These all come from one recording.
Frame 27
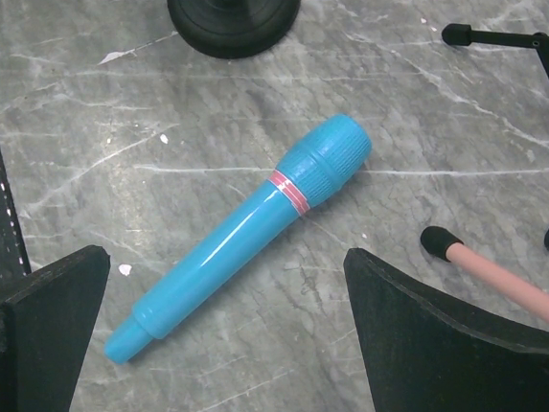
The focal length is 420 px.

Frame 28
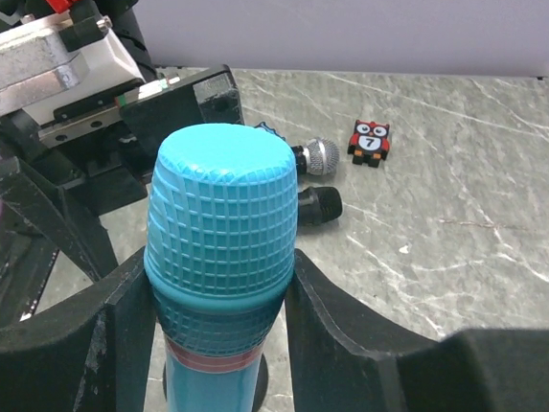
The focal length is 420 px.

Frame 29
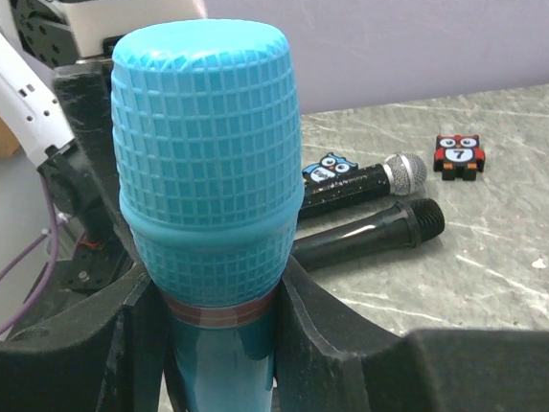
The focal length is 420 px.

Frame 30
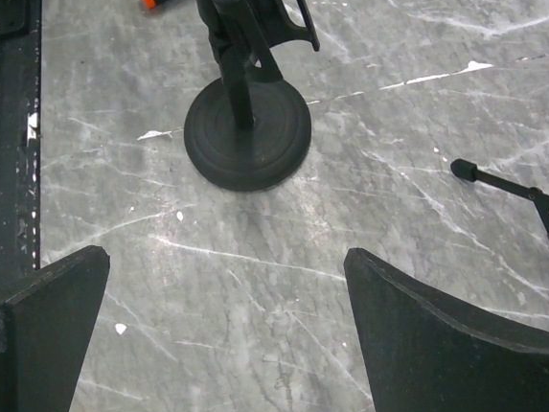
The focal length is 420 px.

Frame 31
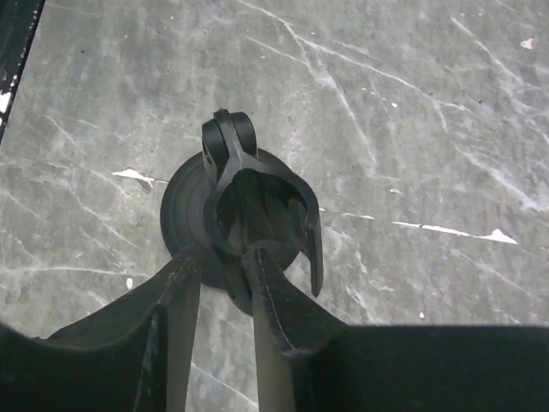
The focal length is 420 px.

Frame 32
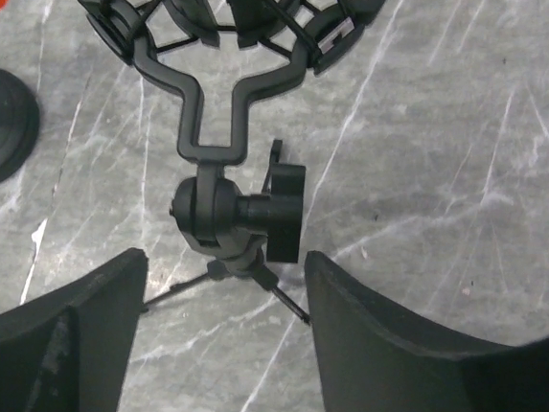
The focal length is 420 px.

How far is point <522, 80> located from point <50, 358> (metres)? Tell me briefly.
My estimate is 0.396 m.

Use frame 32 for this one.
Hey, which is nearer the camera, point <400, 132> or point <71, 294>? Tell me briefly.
It's point <71, 294>.

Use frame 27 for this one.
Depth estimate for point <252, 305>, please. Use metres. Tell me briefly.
The depth is 0.305 m.

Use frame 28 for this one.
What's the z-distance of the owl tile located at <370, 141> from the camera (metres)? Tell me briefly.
About 0.593 m.

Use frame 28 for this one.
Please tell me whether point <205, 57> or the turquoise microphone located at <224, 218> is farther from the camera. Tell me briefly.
Point <205, 57> is the farther one.

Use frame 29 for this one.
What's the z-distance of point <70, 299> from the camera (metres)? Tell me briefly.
Roughly 0.471 m from the viewpoint.

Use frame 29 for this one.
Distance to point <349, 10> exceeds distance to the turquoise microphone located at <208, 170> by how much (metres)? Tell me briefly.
My estimate is 0.534 m.

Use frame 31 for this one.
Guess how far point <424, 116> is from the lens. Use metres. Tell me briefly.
The depth is 0.364 m.

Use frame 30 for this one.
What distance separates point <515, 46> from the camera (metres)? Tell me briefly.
Point <515, 46> sits about 0.391 m away.

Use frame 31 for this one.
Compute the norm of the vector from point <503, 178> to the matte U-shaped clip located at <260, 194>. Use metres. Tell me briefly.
approx 0.271 m

